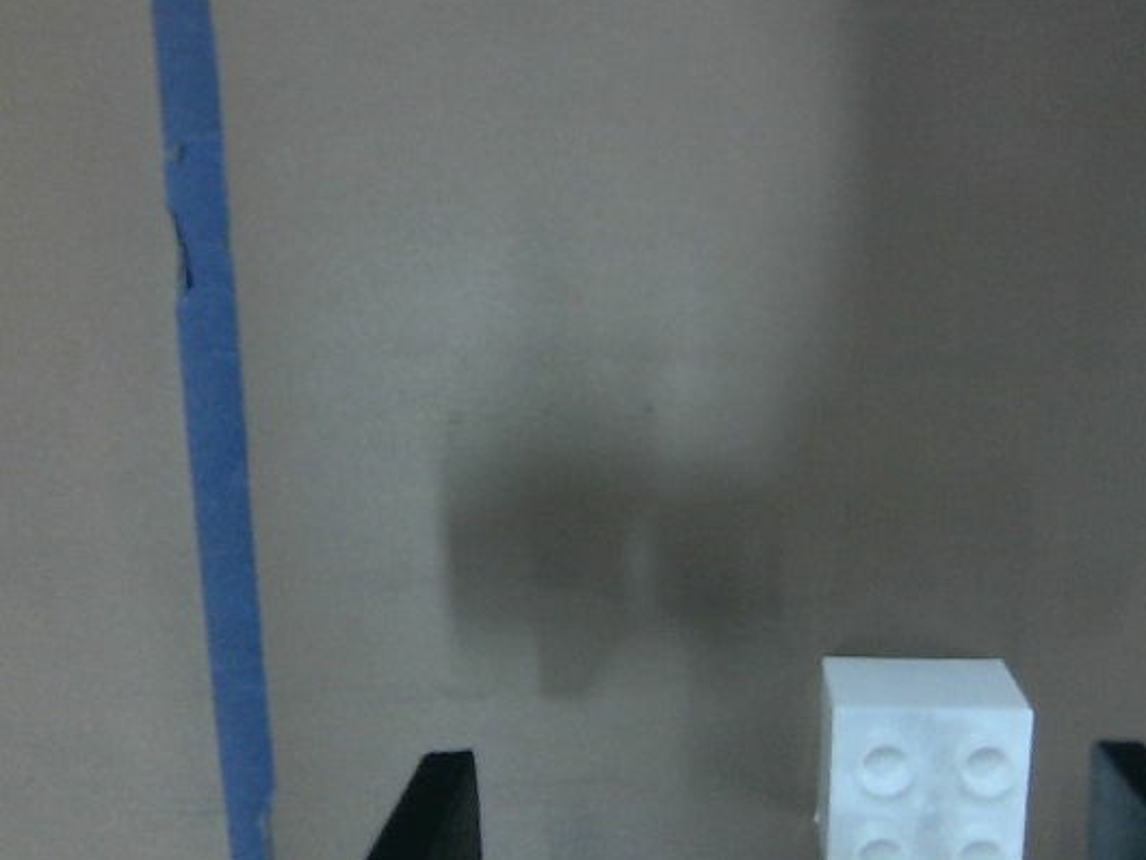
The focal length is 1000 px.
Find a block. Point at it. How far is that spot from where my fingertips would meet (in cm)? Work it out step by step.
Where the fingertips would meet: pixel (776, 769), depth ≈ 16.0 cm
Block: pixel (926, 802), depth ≈ 15.9 cm
Forward = object depth − fingertip depth = 15.9 − 16.0 = -0.1 cm
Right of the fingertips ≈ 2.3 cm
Down from the fingertips ≈ 0.5 cm
Straight-line distance = √(forward² + right² + down²) = √((-0.1)² + 2.3² + 0.5²) = 2.4 cm
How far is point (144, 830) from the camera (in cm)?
18.7
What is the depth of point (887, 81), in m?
0.16
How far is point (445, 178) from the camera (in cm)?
16.4
